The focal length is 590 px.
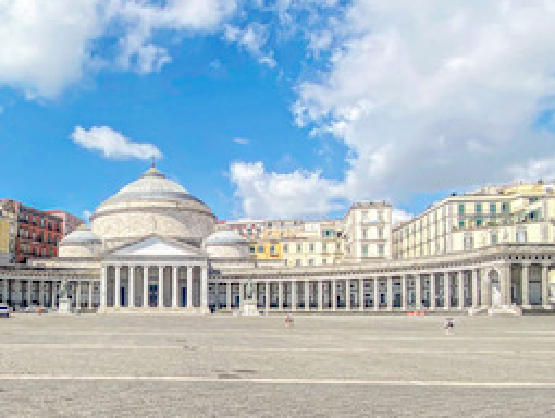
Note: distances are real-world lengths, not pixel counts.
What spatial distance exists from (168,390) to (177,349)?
917 centimetres

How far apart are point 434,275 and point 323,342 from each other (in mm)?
66655

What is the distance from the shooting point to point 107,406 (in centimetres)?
693

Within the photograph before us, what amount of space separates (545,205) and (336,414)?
89.0 m

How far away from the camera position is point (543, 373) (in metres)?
13.5

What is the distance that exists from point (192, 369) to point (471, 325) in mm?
40689

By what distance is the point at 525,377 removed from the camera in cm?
1243

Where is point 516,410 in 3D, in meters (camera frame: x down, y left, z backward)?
(2.64, -2.93, -8.20)

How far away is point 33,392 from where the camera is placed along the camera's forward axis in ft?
25.1

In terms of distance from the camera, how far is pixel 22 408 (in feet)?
21.2

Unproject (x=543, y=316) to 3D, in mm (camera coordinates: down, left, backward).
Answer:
(11921, -26352, -68778)

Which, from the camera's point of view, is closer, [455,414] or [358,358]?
[455,414]

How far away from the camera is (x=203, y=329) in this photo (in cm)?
3454

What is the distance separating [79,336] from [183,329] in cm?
1084

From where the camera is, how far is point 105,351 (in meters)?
15.7

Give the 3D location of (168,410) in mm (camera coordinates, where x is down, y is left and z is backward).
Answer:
(2490, 1330, -6879)

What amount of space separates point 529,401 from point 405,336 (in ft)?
70.0

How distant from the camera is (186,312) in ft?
248

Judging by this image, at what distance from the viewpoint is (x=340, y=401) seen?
819 centimetres
